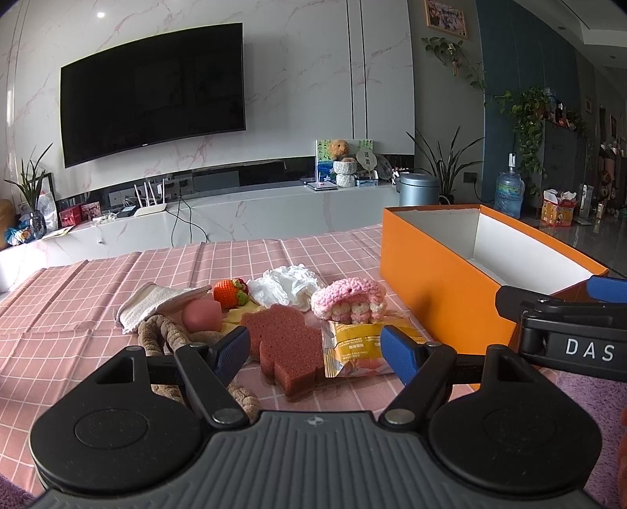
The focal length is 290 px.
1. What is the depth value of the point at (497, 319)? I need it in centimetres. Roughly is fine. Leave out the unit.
22
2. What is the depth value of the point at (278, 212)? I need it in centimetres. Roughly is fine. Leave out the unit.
165
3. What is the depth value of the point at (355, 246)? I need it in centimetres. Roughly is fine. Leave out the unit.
62
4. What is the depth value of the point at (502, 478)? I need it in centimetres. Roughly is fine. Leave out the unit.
4
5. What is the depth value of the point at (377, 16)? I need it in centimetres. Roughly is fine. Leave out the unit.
148
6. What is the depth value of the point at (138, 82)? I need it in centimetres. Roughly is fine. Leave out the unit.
124
